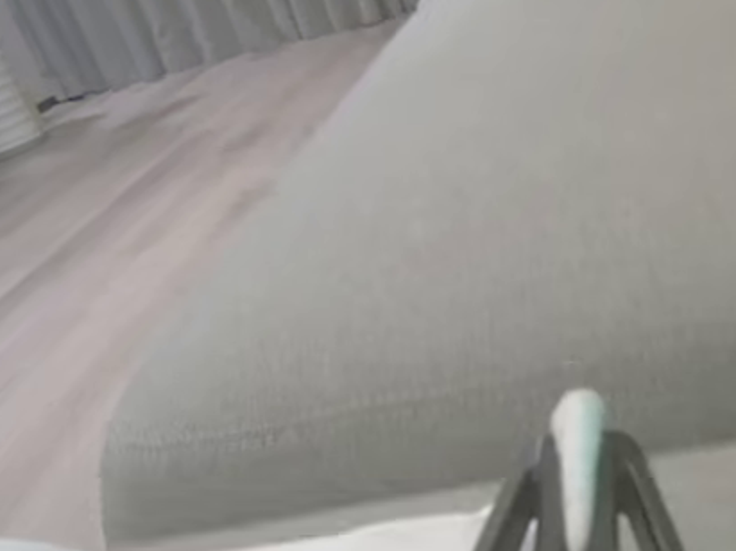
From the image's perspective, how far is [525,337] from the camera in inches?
16.42

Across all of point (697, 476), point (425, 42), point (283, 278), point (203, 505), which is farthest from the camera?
point (425, 42)

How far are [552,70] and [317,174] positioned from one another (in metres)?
0.199

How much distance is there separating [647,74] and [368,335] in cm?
31.1

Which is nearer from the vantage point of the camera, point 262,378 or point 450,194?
point 262,378

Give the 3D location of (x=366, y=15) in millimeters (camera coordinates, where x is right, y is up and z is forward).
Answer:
(13, 992, 3636)

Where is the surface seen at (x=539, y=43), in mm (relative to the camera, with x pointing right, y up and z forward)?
(151, 203, 793)

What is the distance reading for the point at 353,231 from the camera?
56.0cm

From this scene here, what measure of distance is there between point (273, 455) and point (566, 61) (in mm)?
420

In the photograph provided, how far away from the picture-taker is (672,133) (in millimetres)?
519

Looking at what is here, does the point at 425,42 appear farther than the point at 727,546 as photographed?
Yes

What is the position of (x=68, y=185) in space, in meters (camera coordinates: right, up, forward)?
(-0.795, 0.234, 2.706)

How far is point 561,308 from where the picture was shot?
0.419 m

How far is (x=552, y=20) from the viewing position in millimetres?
854

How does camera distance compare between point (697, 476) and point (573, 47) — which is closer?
point (697, 476)

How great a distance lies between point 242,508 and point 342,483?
0.055m

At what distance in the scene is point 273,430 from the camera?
451mm

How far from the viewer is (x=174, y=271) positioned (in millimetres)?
1768

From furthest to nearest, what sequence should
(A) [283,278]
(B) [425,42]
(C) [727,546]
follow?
(B) [425,42]
(A) [283,278]
(C) [727,546]

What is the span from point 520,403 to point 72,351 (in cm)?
129.7

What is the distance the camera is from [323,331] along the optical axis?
0.477 metres

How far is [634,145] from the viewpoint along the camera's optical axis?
0.520m

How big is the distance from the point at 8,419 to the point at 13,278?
0.707 metres
